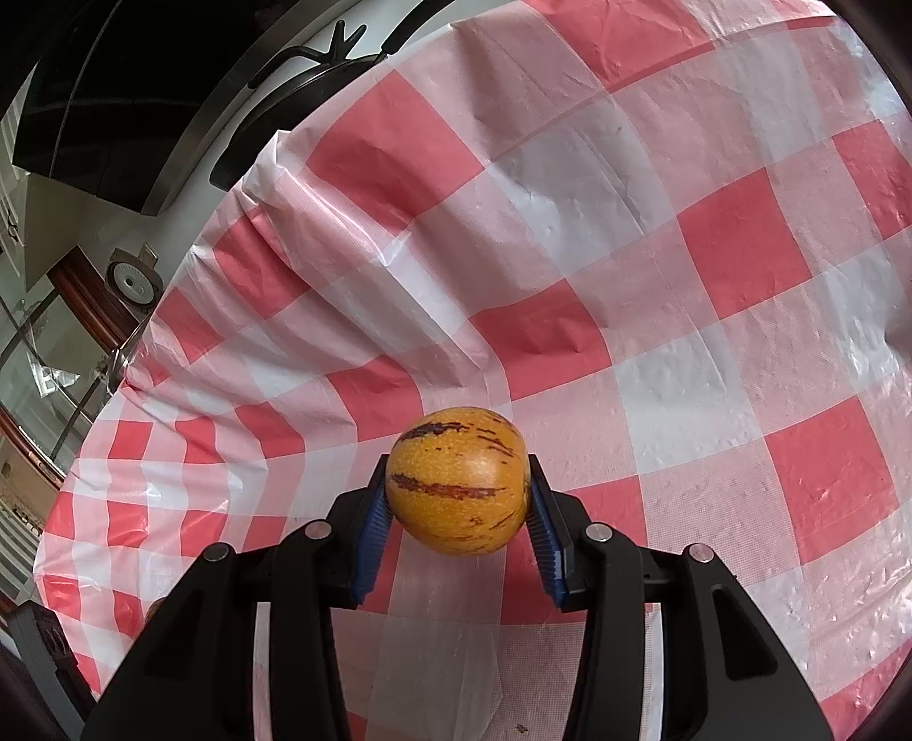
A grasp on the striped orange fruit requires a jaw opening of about 42 millimeters.
